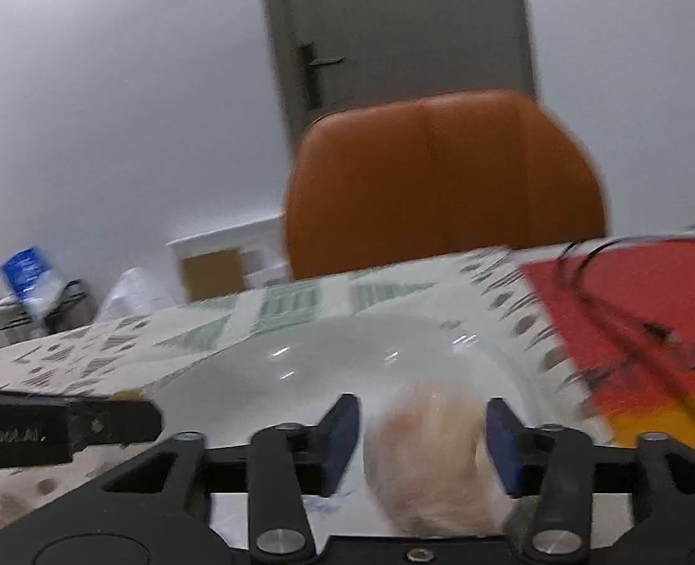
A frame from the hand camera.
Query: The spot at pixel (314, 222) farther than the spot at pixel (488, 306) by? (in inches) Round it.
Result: 12 inches
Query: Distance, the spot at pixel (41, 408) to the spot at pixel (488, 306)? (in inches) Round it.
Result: 11 inches
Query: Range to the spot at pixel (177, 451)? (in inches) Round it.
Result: 3 inches
